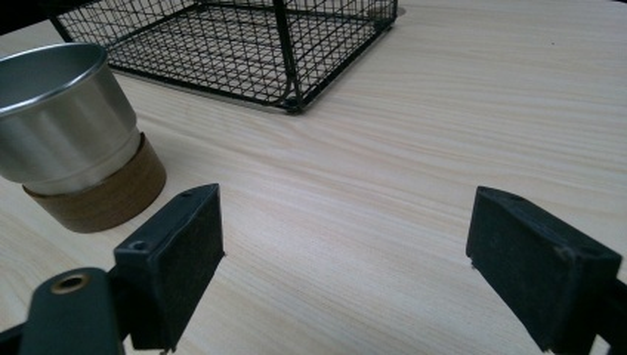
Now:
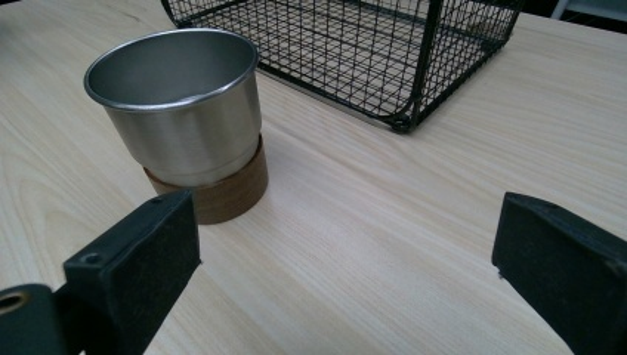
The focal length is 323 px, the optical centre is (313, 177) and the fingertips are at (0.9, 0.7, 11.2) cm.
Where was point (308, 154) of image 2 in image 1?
[207, 150]
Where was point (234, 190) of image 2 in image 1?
[119, 189]
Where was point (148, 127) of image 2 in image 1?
[3, 136]
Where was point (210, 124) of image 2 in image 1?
[70, 121]
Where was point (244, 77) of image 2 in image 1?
[92, 72]
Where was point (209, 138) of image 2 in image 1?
[73, 135]
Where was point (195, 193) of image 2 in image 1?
[76, 197]
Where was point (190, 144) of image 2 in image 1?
[54, 145]
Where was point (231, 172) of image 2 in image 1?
[113, 170]
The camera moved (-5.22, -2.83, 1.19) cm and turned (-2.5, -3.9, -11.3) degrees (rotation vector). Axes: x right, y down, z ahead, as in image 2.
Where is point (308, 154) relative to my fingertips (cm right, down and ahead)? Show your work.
Same point in image 1: (207, 150)
Lens distortion: small
With the camera's turn undone = (207, 150) rotated by (2.5, 3.9, 11.3) degrees = (239, 119)
Disparity in x = 239 - 308 = -69 px
Pixels from centre = 239 - 313 = -74 px
Depth = (focal length · move right - pixels from centre · move ahead) / disparity = (323 · (-5.22) - (-74) · 1.19) / (-69) = (-1686.06 - (-88.06)) / (-69) = -1598 / (-69) = 23.2 cm
Right of the camera = (x - centre x) · depth / focal length = (308 - 313) · 23.2 / 323 = -0.4 cm
Down from the camera = (y - centre y) · depth / focal length = (154 - 177) · 23.2 / 323 = -1.7 cm
Offset = (right, down, depth) - fingertips = (-0.4, -1.7, 23.2) - (0.9, 0.7, 11.2) = (-1.3, -2.4, 12.0) cm
Would the fingertips close on that exact spot? no
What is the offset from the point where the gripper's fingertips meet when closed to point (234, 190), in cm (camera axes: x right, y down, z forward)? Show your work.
Same point in image 1: (119, 189)
Lens distortion: small
With the camera's turn undone = (119, 189) rotated by (2.5, 3.9, 11.3) degrees = (150, 140)
Disparity in x = 150 - 234 = -84 px
Pixels from centre = 150 - 313 = -163 px
Depth = (focal length · move right - pixels from centre · move ahead) / disparity = (323 · (-5.22) - (-163) · 1.19) / (-84) = (-1686.06 - (-193.97)) / (-84) = -1492.09 / (-84) = 17.8 cm
Right of the camera = (x - centre x) · depth / focal length = (234 - 313) · 17.8 / 323 = -4.4 cm
Down from the camera = (y - centre y) · depth / focal length = (190 - 177) · 17.8 / 323 = 0.7 cm
Offset = (right, down, depth) - fingertips = (-4.4, 0.7, 17.8) - (0.9, 0.7, 11.2) = (-5.3, 0.0, 6.6) cm
Would the fingertips close on that exact spot? no
